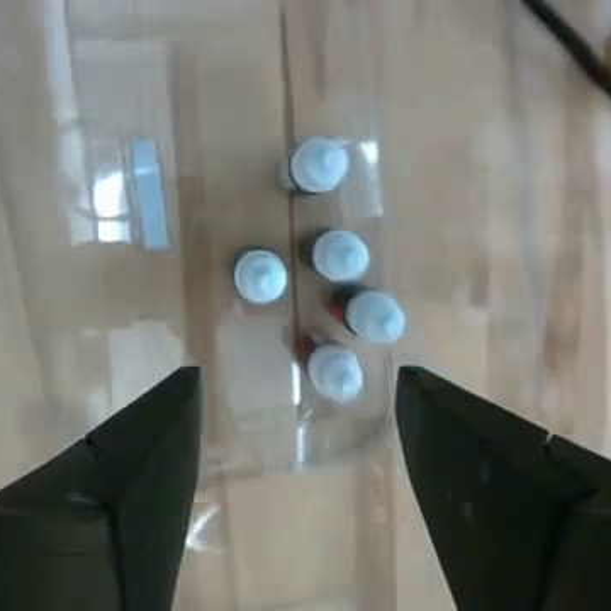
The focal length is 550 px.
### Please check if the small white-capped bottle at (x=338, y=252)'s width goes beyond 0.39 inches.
yep

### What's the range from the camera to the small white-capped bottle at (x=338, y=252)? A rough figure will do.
19 centimetres.

